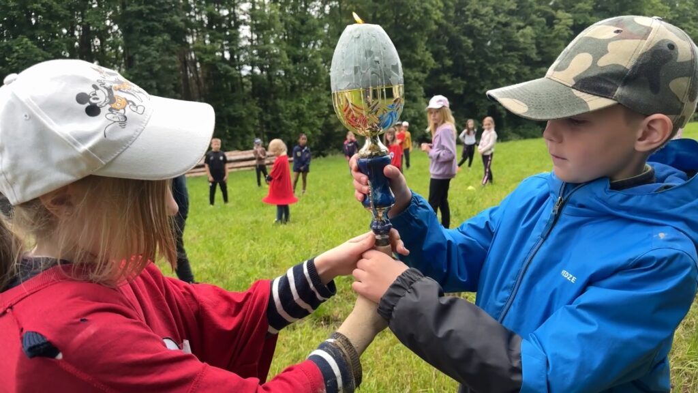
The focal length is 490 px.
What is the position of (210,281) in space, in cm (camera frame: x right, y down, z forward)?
(-162, 100, 573)

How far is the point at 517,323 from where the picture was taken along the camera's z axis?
63.8 inches

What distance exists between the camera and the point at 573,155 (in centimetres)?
155

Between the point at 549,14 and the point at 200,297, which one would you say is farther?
the point at 549,14

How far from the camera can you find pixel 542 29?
4606 cm

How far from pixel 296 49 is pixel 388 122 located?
108 feet

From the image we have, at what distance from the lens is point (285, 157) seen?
32.2 ft

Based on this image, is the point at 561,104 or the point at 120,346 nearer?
the point at 120,346

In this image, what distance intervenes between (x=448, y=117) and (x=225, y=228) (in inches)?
180

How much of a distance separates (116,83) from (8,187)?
385mm

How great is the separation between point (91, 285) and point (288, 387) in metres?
0.60

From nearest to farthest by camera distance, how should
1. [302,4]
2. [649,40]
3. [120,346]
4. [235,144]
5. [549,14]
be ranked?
[120,346]
[649,40]
[235,144]
[302,4]
[549,14]

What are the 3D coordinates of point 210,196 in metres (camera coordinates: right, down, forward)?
(-3.64, -0.01, 12.80)

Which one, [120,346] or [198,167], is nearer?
[120,346]

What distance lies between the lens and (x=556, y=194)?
169 centimetres

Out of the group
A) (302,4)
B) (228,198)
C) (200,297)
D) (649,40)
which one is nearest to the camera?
(649,40)

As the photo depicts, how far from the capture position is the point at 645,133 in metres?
1.48

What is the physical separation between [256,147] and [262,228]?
8612 mm

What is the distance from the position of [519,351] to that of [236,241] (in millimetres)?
6866

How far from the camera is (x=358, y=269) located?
1.71 m

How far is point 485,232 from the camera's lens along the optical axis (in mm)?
2074

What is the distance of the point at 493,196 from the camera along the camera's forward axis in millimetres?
10336

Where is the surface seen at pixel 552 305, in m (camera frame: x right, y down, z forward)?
(0.64, 0.34, 1.53)
